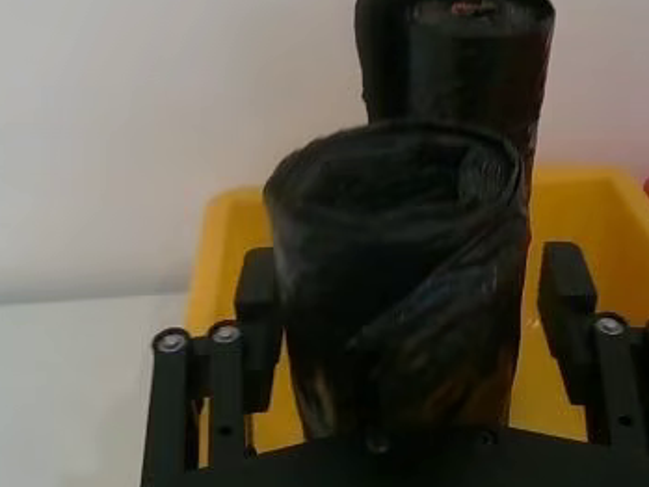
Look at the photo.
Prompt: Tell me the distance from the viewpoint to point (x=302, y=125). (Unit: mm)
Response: 337

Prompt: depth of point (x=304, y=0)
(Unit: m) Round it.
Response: 0.30

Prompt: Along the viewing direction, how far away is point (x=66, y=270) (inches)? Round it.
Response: 15

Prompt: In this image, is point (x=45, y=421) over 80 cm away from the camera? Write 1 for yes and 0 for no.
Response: 0

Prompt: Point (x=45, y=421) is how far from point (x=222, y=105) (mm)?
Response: 150

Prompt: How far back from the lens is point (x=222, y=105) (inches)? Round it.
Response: 13

